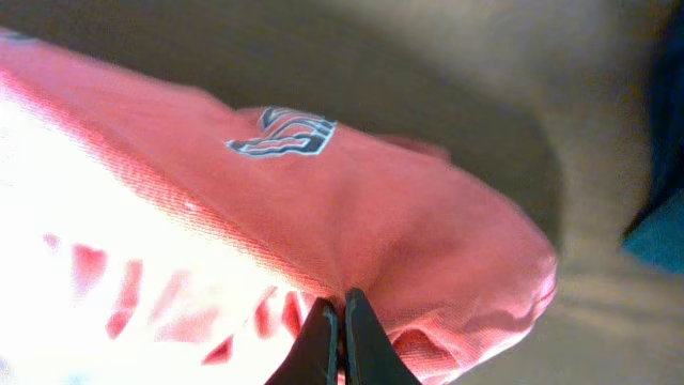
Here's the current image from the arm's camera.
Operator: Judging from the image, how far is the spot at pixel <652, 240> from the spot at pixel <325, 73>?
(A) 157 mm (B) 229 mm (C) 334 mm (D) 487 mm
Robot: (B)
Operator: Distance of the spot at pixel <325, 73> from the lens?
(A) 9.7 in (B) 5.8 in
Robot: (A)
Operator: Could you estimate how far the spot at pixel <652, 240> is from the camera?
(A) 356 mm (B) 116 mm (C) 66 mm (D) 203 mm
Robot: (D)
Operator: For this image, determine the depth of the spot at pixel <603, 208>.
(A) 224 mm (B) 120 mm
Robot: (A)
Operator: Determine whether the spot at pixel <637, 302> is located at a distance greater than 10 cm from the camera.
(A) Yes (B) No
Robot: (A)
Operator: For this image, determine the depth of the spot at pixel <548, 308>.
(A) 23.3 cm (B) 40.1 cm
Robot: (A)
